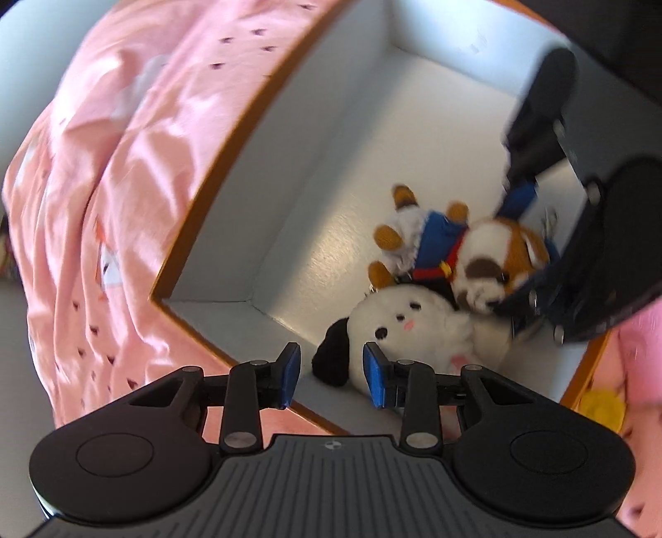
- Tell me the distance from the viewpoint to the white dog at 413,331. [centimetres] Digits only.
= 16.1
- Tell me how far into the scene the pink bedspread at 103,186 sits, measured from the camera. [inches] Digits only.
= 12.7
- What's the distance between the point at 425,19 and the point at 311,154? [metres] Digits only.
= 0.163
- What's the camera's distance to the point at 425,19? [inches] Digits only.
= 7.3
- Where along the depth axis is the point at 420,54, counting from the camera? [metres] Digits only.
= 0.234
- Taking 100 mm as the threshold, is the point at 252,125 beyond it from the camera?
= yes
